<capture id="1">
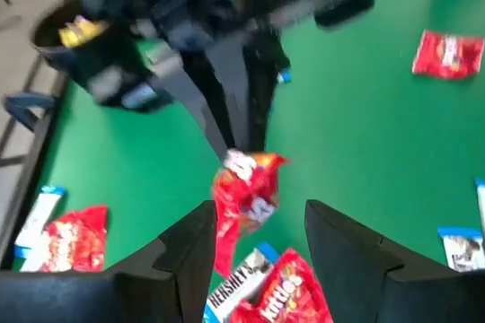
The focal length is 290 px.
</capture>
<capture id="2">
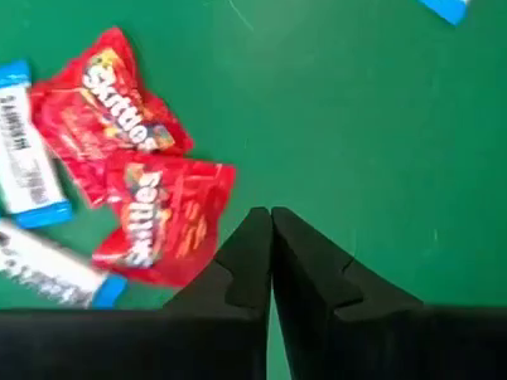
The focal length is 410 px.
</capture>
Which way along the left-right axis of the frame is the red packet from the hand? left
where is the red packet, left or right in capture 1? right
